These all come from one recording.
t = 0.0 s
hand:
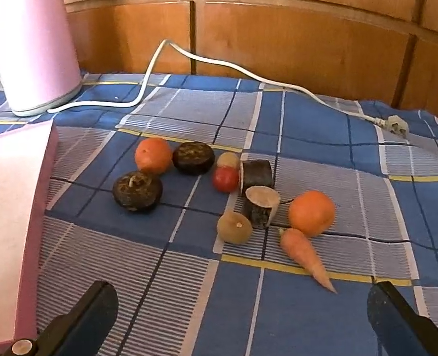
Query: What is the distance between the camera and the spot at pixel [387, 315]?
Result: Around 8.0 cm.
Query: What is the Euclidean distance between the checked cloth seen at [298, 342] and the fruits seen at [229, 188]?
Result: Roughly 15.6 cm.
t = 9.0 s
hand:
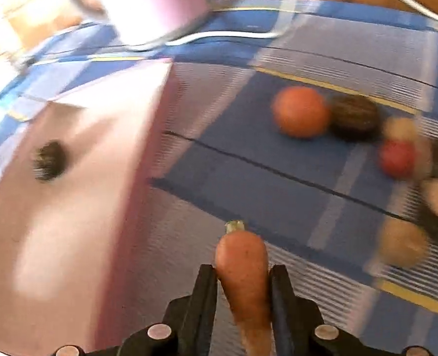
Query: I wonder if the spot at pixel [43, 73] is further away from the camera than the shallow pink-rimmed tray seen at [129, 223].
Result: Yep
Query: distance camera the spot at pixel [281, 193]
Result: Depth: 19.8 cm.
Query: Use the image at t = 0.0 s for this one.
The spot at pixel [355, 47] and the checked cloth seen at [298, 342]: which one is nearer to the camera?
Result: The checked cloth seen at [298, 342] is nearer the lens.
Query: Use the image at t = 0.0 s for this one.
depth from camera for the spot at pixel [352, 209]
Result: Roughly 27.8 cm from the viewpoint.
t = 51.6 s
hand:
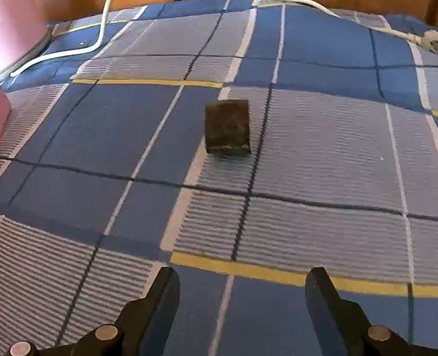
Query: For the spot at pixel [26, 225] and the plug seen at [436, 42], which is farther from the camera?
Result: I think the plug seen at [436, 42].
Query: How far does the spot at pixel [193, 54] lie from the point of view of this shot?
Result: About 28.5 cm from the camera.
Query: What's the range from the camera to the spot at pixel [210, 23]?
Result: 32.7 cm.
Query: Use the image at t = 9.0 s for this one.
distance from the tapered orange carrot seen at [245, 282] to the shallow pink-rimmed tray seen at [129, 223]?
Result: The distance is about 10.6 cm.
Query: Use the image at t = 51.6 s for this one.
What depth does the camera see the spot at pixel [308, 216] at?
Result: The camera is 15.9 cm from the spot at pixel [308, 216].
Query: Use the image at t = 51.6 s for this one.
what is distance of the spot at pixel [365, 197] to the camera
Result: Roughly 16.1 cm.
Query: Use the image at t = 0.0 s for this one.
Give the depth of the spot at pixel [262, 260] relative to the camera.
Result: I'd estimate 23.0 cm.
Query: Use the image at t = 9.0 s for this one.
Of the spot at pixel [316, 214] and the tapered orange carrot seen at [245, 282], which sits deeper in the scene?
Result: Farther: the spot at pixel [316, 214]
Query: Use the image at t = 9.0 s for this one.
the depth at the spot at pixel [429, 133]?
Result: I'd say 19.5 cm.
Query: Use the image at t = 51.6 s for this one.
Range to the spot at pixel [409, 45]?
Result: Looks like 22.3 cm.
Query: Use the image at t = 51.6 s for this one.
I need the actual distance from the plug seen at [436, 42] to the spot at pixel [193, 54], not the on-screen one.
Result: Around 26.0 cm.
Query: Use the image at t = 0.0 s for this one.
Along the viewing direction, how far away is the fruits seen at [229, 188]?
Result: Around 28.7 cm.
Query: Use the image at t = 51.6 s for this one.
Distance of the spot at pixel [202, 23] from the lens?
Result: The camera is 33.1 cm from the spot at pixel [202, 23].
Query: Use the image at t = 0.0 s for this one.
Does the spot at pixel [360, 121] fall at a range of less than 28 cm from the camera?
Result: Nope
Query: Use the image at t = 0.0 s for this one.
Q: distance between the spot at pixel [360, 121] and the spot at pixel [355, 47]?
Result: The distance is about 17.6 cm.
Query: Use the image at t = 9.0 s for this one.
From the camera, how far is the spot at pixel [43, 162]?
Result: I'd say 26.3 cm.
